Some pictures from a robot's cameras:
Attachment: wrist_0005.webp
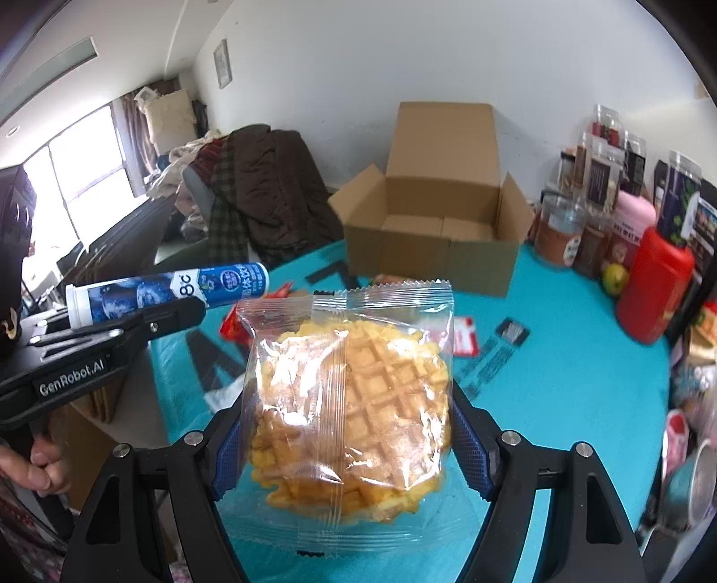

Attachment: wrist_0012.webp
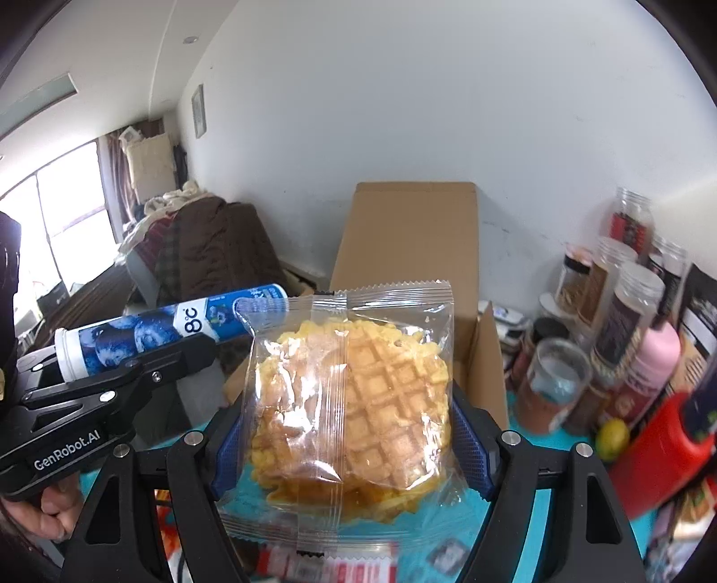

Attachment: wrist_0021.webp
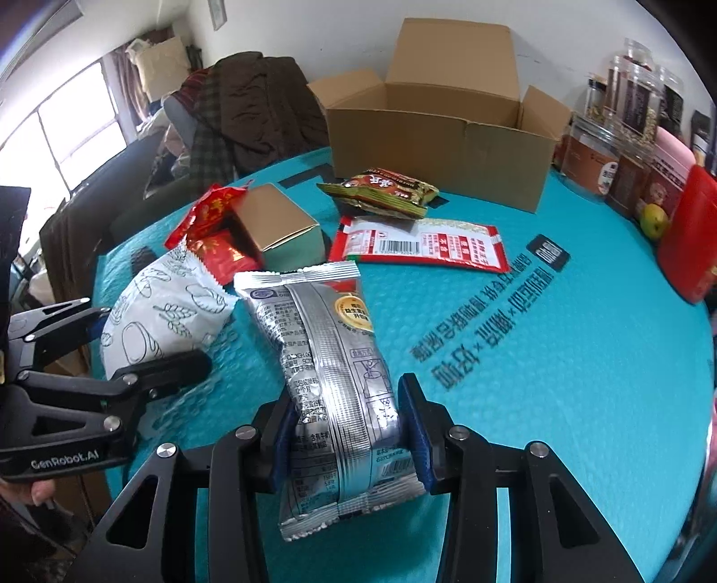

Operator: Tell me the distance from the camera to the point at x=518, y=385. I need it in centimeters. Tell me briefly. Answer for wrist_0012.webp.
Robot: That's 35.1 centimeters.
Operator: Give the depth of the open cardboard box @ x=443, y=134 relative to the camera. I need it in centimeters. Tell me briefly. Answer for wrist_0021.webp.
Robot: It's about 20.7 centimeters away.
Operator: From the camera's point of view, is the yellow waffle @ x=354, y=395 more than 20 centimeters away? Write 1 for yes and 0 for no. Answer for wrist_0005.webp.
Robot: 0
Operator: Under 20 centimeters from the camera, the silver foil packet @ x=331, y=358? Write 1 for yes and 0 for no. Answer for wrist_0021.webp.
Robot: 1
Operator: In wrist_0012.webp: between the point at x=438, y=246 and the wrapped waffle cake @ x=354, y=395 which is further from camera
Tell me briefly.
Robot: The point at x=438, y=246 is more distant.
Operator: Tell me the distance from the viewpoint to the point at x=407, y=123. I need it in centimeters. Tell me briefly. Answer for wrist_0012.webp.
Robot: Close to 46.0 centimeters.
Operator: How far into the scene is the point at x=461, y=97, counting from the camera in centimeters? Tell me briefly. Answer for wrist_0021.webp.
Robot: Approximately 32.9 centimeters.
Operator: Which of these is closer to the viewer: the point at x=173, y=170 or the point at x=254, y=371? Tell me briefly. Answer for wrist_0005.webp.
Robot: The point at x=254, y=371 is the nearer one.
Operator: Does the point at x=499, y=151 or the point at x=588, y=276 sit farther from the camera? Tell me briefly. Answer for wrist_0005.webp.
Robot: Looks like the point at x=499, y=151.
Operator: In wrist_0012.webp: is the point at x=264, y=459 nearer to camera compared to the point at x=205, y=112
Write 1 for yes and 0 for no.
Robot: 1
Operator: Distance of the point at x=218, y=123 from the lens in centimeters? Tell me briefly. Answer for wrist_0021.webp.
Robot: It's about 56.9 centimeters away.
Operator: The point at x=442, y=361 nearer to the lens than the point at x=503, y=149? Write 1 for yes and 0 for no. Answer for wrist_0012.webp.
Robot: 1
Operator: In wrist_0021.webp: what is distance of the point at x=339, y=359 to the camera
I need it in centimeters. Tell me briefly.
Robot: 9.8 centimeters or so.
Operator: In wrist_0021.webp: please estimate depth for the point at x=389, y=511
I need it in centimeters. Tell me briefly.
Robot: Roughly 10.4 centimeters from the viewpoint.
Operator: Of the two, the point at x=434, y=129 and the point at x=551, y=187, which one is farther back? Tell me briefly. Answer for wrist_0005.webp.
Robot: I'd go with the point at x=434, y=129.
